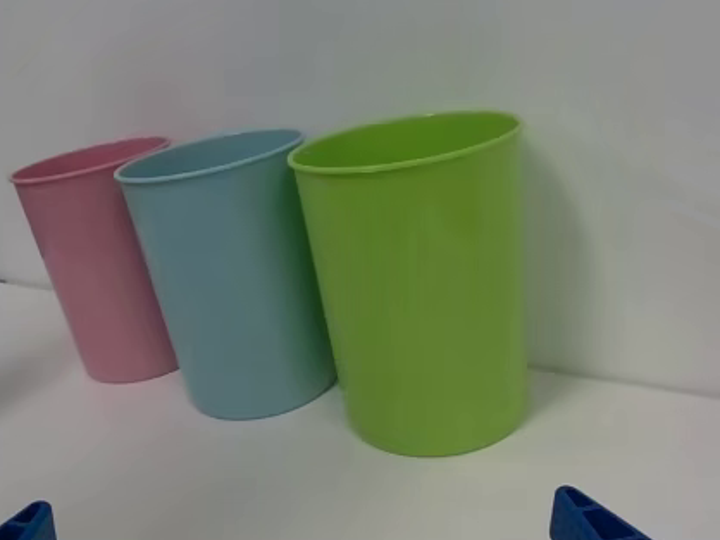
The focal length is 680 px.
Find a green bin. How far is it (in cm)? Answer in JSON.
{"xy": [424, 282], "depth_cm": 44.0}
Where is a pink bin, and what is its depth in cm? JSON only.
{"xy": [102, 257], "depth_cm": 64.1}
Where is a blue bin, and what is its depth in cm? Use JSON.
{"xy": [233, 275], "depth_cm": 53.6}
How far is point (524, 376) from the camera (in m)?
0.517
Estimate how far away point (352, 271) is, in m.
0.462
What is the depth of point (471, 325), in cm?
45.6
